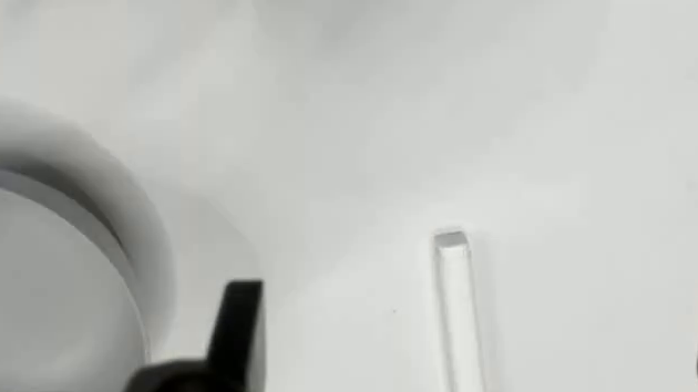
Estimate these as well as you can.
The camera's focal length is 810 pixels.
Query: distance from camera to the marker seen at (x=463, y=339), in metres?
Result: 0.430m
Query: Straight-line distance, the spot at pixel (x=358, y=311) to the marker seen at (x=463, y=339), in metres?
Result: 0.058m
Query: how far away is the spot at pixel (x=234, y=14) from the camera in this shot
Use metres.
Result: 0.377m
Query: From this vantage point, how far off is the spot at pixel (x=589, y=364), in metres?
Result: 0.452m
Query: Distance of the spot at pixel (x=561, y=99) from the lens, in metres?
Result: 0.402m
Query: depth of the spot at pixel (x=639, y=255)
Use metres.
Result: 0.431m
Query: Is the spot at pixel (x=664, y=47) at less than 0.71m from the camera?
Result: yes
